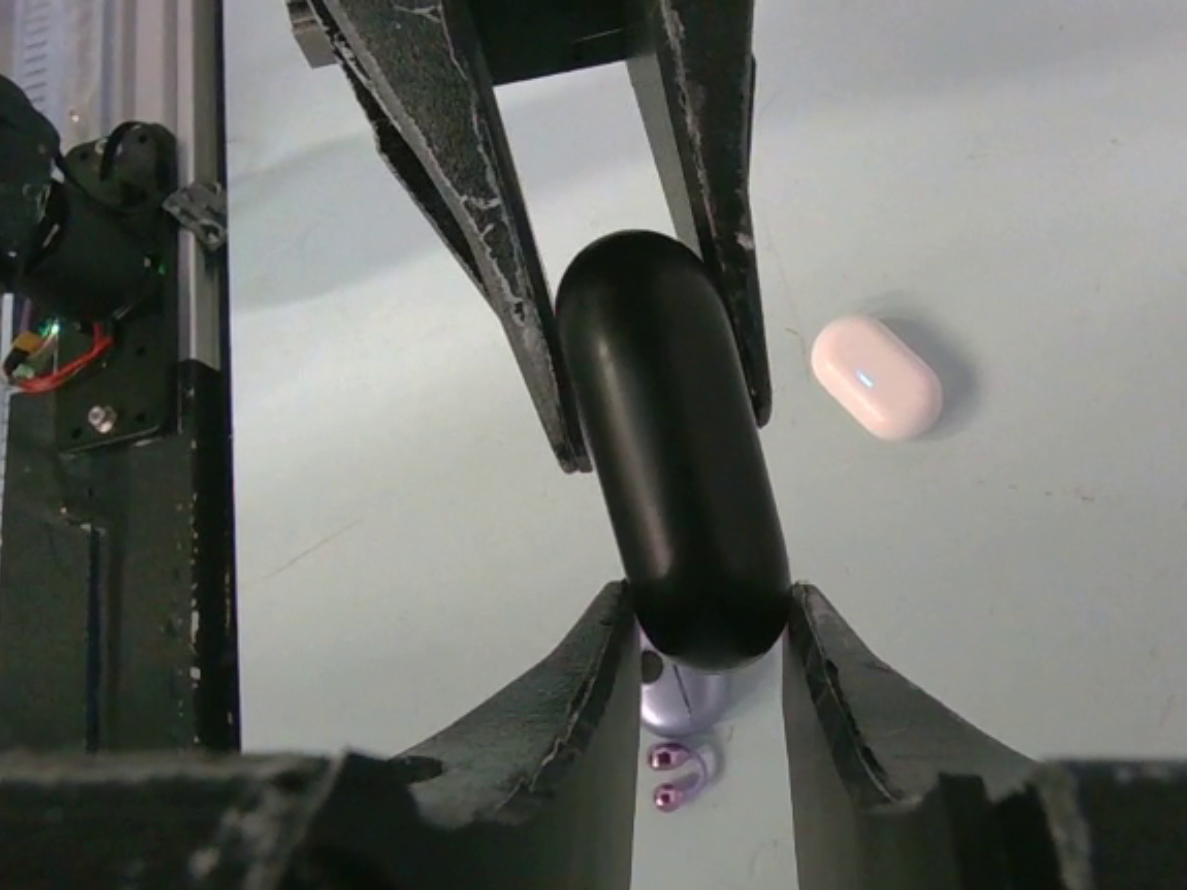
The black case at pixel <674, 445> is the destination. Which way should the white case at pixel <876, 376> be pushed: left or right?
left
Is the width of the white case at pixel <876, 376> larger than 9.5 centimeters? Yes or no?
no
To reach where the white case at pixel <876, 376> sits, must the black case at pixel <674, 445> move closer to the camera or farther from the camera?
farther
